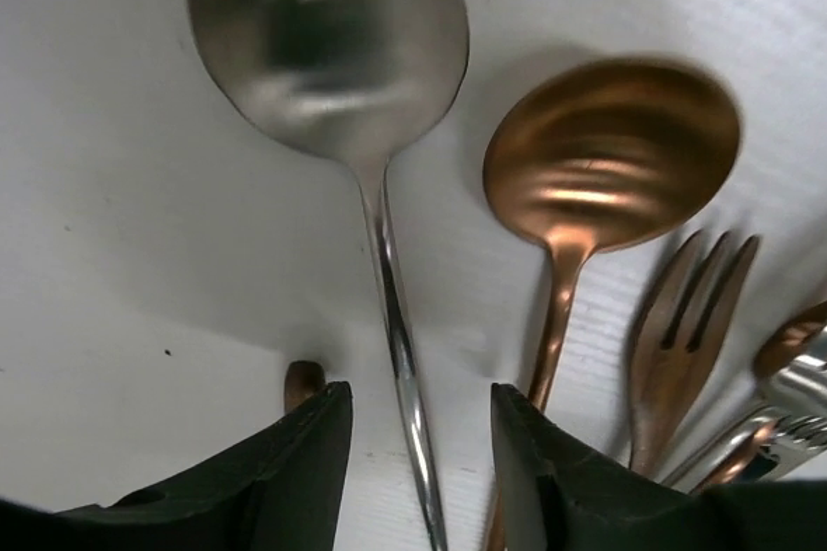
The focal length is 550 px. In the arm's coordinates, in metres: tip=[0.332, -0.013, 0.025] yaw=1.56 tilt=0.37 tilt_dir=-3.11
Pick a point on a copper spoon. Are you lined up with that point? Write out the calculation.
Copper spoon: at (610, 146)
Going straight down, the gripper lands at: (418, 378)
Offset right in the picture ≈ 0.038 m
Offset up in the picture ≈ 0.067 m
Picture right, in the arm's axes = (cos(yaw), sin(yaw)) = (cos(1.56), sin(1.56)) = (0.011, 1.000)
Picture up, in the arm's axes = (-sin(yaw), cos(yaw)) = (-1.000, 0.011)
Move = offset right × picture right + offset up × picture up = 0.038 × (0.011, 1.000) + 0.067 × (-1.000, 0.011) = (-0.067, 0.039) m
Target = tip + move = (0.332, -0.013) + (-0.067, 0.039) = (0.265, 0.026) m
Distance to move = √((-0.067)² + 0.039²) = 0.078 m
Lined up (within 0.02 m)? 0.078 ≥ 0.02, so no
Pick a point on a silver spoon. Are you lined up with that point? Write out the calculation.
Silver spoon: at (334, 67)
Going straight down, the gripper lands at: (418, 378)
Offset right in the picture ≈ -0.013 m
Offset up in the picture ≈ 0.081 m
Picture right, in the arm's axes = (cos(yaw), sin(yaw)) = (cos(1.56), sin(1.56)) = (0.011, 1.000)
Picture up, in the arm's axes = (-sin(yaw), cos(yaw)) = (-1.000, 0.011)
Move = offset right × picture right + offset up × picture up = -0.013 × (0.011, 1.000) + 0.081 × (-1.000, 0.011) = (-0.081, -0.012) m
Target = tip + move = (0.332, -0.013) + (-0.081, -0.012) = (0.251, -0.025) m
Distance to move = √((-0.081)² + (-0.012)²) = 0.082 m
Lined up (within 0.02 m)? 0.082 ≥ 0.02, so no
